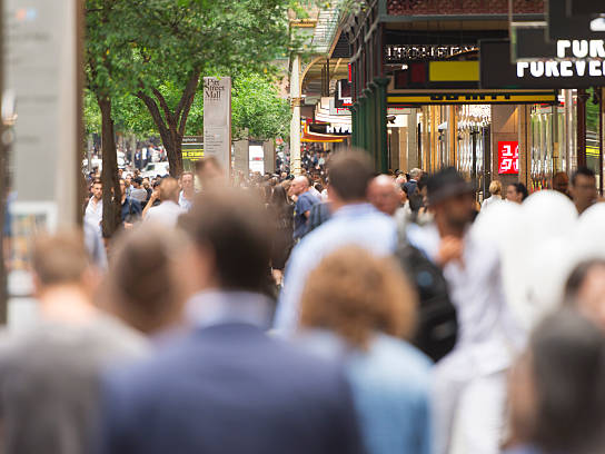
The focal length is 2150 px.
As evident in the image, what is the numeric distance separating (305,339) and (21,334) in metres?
0.90

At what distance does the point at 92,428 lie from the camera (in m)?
6.20

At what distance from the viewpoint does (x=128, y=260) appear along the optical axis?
7481 mm

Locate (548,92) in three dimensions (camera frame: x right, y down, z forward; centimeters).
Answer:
(442, -240, 3855)

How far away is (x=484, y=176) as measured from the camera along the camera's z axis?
59405mm

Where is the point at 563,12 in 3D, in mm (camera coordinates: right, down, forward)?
(2005, -1646, 16515)

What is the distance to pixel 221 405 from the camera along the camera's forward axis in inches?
206

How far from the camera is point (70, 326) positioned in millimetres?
6788

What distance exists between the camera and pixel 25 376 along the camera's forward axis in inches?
251

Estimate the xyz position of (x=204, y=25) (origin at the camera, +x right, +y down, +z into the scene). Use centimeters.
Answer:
(-153, -314, 3345)

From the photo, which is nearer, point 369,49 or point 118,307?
point 118,307

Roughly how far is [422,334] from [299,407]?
5.33 meters

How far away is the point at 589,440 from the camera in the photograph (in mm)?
5092

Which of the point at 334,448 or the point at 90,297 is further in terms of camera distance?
the point at 90,297

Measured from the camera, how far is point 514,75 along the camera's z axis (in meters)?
21.8

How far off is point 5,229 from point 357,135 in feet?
104

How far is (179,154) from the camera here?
1940 inches

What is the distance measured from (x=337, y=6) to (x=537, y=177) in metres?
17.5

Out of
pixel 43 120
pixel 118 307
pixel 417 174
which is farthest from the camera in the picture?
pixel 417 174

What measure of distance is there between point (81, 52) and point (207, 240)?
5966 millimetres

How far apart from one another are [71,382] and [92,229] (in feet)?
22.6

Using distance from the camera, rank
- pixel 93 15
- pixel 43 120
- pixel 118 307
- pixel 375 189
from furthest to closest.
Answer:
pixel 93 15
pixel 375 189
pixel 43 120
pixel 118 307

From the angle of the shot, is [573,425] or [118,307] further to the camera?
[118,307]
